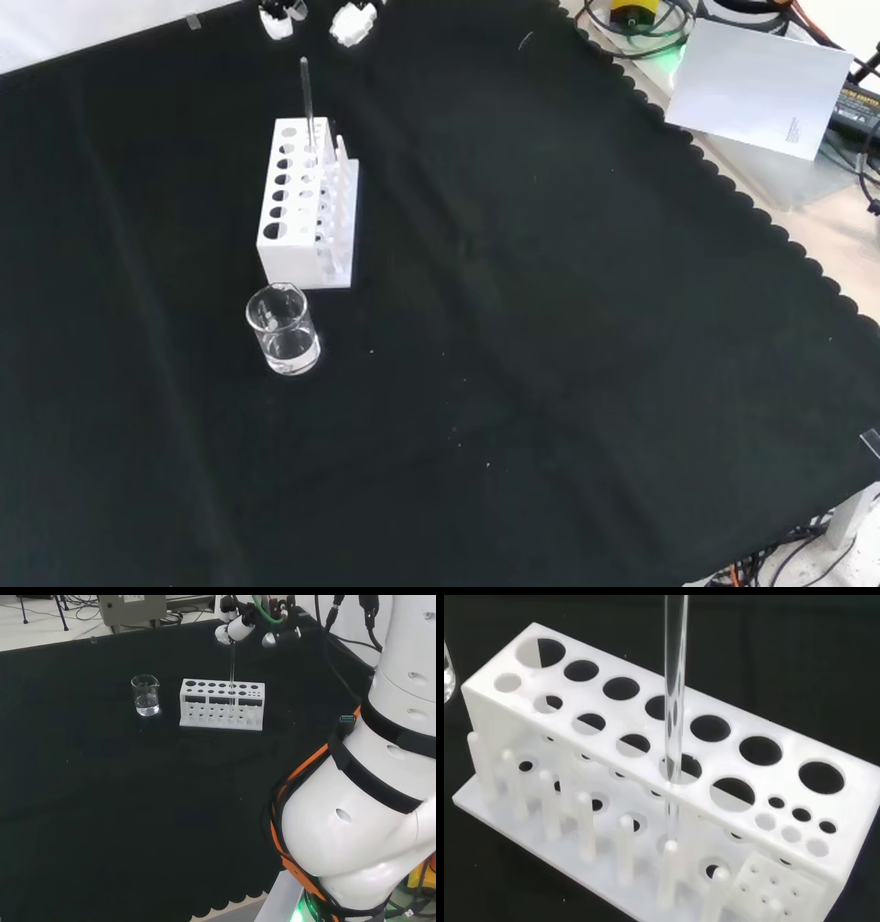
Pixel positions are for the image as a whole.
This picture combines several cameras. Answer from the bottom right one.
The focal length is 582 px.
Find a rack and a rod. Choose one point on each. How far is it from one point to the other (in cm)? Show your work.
Rack: pixel (595, 753), depth ~ 30.7 cm
Rod: pixel (676, 649), depth ~ 21.4 cm
Difference across the image ~ 5.4 cm
Depth difference = 30.7 - 21.4 = 9.3 cm
Distance = sqrt(difference across the image**2 + depth difference**2) = sqrt(5.4**2 + 9.3**2) = 10.8 cm
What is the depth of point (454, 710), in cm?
45.4
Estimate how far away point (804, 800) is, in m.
0.280
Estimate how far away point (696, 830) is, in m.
0.302
